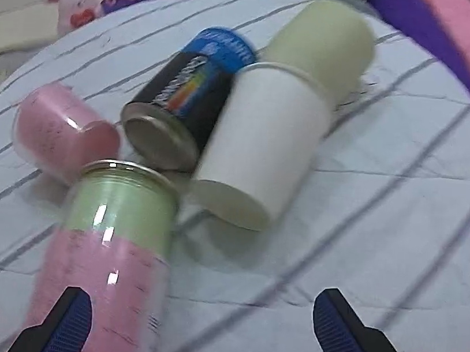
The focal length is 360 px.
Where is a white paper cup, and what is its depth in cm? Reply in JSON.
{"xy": [257, 158], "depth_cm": 19.3}
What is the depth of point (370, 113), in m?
0.270
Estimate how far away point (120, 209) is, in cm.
18.0
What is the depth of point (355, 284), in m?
0.190
